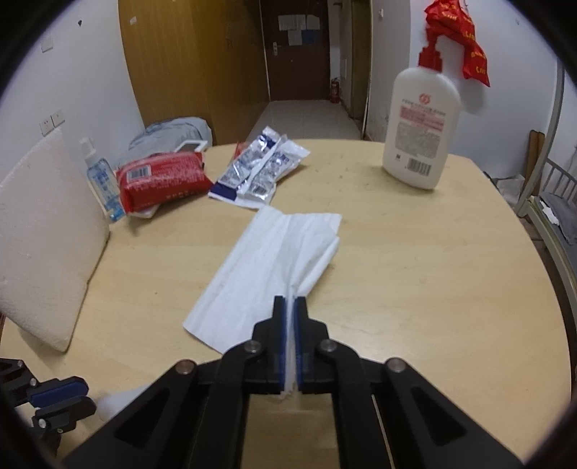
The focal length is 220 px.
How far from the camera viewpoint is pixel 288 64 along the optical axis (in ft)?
8.920

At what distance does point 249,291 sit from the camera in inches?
6.11

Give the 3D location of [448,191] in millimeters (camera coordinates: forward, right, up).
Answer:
(235, 214, 73)

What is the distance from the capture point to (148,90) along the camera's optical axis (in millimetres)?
1052

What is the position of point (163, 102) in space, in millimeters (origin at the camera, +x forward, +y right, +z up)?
(1151, -908, 1029)

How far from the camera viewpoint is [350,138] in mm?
2039

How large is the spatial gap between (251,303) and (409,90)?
254 mm

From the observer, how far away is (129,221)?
23.8cm

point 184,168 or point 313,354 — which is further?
point 184,168

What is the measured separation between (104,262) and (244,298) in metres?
0.195

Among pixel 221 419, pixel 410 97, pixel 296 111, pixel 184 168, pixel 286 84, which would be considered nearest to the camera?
pixel 221 419

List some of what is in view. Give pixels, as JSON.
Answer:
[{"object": "dark brown door", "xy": [296, 51]}]

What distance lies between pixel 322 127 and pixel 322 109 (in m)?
0.790

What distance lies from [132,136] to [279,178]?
164.2 cm

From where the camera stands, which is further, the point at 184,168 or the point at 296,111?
the point at 296,111

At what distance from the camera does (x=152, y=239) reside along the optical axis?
21.2cm

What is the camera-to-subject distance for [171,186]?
21.9 centimetres

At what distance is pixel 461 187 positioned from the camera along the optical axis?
0.789ft
